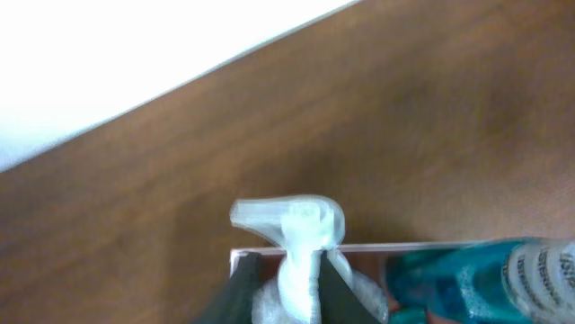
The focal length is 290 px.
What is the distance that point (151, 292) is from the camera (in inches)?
10.95

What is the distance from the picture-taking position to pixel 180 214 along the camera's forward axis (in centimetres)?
30.4

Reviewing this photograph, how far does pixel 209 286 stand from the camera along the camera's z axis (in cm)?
27.4

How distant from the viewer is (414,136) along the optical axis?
304 mm

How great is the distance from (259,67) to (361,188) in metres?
0.195

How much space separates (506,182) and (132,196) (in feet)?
1.252

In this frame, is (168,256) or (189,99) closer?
(168,256)

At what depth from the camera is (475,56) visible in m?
0.331

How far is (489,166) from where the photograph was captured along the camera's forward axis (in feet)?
0.926

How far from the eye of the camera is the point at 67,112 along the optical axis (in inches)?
13.00

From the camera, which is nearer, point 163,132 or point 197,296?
point 197,296

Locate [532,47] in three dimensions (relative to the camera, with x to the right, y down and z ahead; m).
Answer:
(0.276, -0.130, 0.326)

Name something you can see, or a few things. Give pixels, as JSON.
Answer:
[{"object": "spray bottle", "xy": [289, 216]}]

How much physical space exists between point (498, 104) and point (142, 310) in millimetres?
413

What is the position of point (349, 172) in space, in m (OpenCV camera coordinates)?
(0.063, 0.010, 0.298)

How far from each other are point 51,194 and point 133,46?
196mm

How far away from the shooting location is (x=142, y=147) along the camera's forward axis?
34.1 cm
